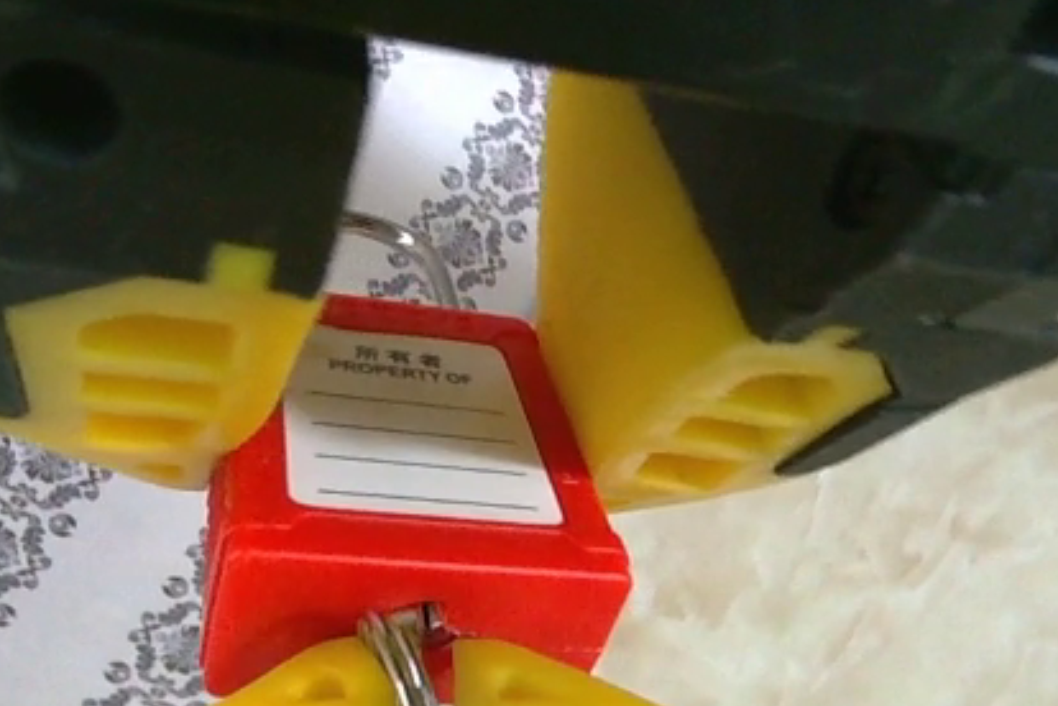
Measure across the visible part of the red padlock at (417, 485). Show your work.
Physical span ≈ 3.7 cm
Edges: (212, 500), (586, 474)
Span in pixels = √((586 - 212)² + (500 - 474)²) = 375 px
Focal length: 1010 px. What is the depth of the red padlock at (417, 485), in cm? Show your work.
Depth = focal length · physical span / span in pixels = 1010 · 3.7 / 375 = 10.0 cm
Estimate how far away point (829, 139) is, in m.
0.063
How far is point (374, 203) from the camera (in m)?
0.610
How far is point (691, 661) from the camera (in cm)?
40.0
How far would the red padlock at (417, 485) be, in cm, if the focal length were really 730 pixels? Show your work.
Depth = focal length · physical span / span in pixels = 730 · 3.7 / 375 = 7.2 cm
